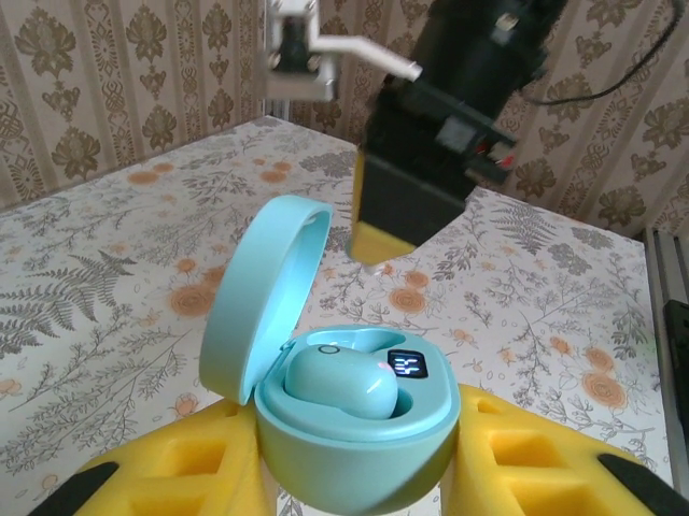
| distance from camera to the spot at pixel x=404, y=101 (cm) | 18.1 |
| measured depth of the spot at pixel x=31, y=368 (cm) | 32.7 |
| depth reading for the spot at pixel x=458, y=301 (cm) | 46.3 |
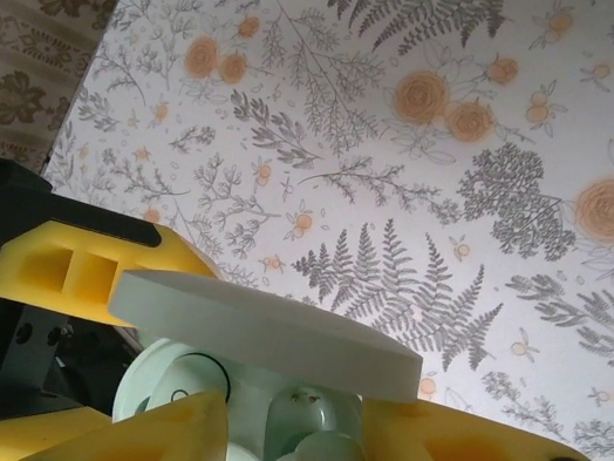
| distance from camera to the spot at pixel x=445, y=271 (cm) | 32.8 |
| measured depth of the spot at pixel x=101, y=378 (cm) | 40.8 |
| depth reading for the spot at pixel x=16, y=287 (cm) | 9.9 |
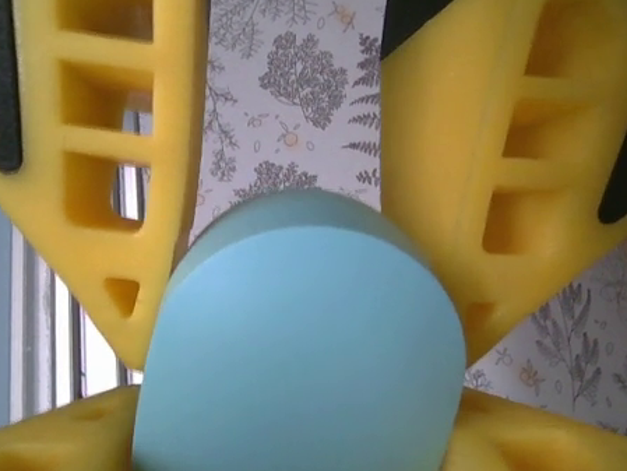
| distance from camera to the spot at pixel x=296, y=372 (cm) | 6.8 |
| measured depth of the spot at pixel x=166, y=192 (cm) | 6.7 |
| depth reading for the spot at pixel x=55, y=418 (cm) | 7.7 |
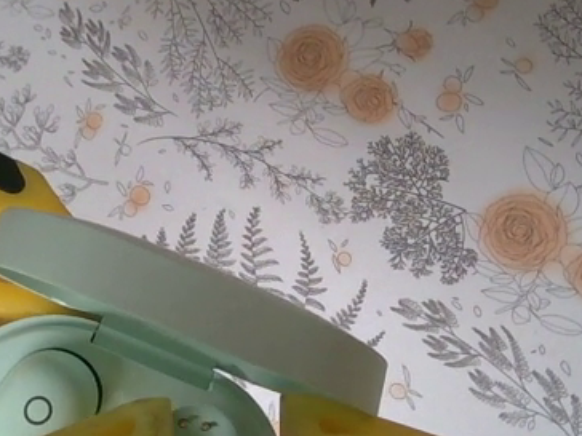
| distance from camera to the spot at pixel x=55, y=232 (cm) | 8.0 |
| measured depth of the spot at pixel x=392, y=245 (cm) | 34.6 |
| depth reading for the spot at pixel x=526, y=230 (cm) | 33.7 |
